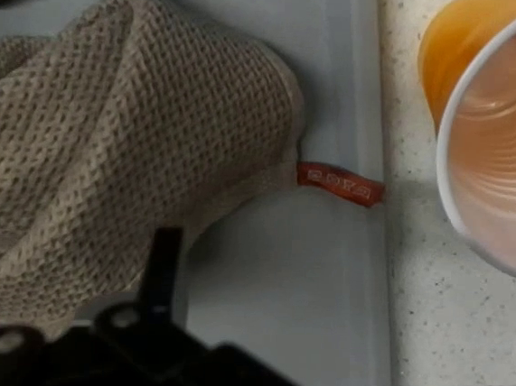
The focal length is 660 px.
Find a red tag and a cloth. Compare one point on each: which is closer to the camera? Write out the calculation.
Red tag: pixel (328, 177), depth ≈ 30.9 cm
Cloth: pixel (87, 136), depth ≈ 23.9 cm
Compare the depths: 23.9 < 30.9
Closer: cloth
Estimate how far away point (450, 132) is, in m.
0.18
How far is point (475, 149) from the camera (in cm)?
27.5
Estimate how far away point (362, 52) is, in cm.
27.8
